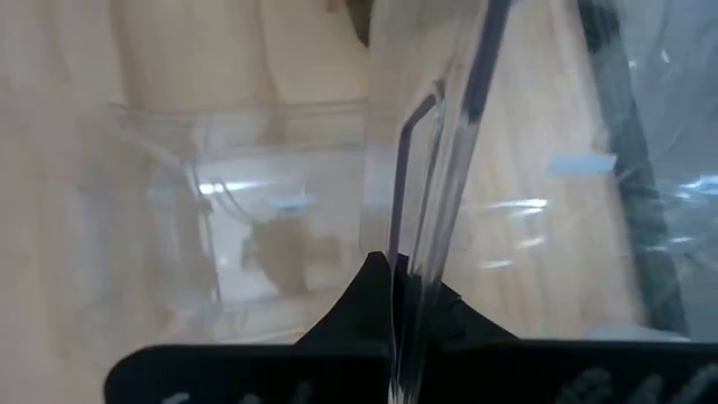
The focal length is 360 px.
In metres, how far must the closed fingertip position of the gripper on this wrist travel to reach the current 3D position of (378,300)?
0.035

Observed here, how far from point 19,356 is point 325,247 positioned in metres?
0.280

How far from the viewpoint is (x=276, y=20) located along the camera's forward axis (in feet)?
1.250

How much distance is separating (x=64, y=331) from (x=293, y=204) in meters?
0.231

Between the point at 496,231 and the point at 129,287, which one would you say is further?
the point at 496,231

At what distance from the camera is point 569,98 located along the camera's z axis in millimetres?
447

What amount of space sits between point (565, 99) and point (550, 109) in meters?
0.026

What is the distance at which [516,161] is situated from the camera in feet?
1.405

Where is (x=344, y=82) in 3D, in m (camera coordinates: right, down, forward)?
(-0.013, -0.131, 0.391)

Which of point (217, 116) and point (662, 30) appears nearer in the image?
point (217, 116)

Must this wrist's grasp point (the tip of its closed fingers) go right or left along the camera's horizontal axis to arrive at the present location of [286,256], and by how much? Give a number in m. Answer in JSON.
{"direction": "left", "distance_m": 0.082}

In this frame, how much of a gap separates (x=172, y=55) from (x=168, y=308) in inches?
9.66

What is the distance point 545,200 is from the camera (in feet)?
1.421

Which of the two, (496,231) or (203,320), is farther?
(496,231)

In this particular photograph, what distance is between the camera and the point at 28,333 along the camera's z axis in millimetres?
314

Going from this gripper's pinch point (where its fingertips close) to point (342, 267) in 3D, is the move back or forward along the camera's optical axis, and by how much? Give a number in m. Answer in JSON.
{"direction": "forward", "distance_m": 0.267}

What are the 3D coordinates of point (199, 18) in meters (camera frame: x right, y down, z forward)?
(-0.160, -0.188, 0.365)

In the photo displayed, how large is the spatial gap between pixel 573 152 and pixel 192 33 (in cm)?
45.4

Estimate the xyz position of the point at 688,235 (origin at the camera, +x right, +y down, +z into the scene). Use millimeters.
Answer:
(430, 41, 468)

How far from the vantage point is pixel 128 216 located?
0.338m

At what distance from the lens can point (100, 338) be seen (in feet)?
1.067

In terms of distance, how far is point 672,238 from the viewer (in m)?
0.463

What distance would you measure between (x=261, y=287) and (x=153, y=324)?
103 mm

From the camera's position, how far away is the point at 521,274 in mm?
420

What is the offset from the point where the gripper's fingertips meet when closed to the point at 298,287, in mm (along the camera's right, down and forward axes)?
(-69, 66, 256)
